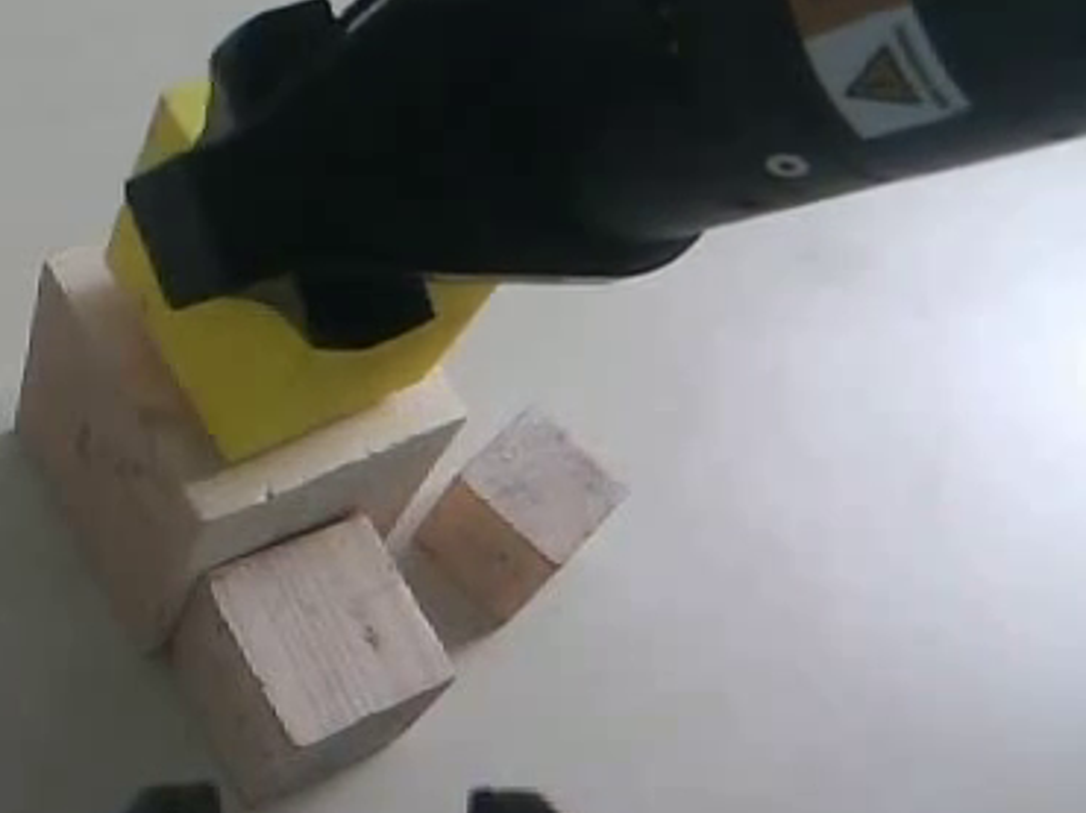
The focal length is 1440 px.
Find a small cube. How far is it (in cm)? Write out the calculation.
Location: (306, 650)
Edges: (198, 711), (416, 602)
Apparent size = sqrt((416 - 198)^2 + (711 - 602)^2) = 244 px
Actual size: about 6.6 cm
Distance = focal length * actual size / apparent size = 1440 * 6.6 / 244 = 39.0 cm
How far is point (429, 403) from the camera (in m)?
0.366
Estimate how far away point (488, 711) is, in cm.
42.0
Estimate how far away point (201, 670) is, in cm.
37.9
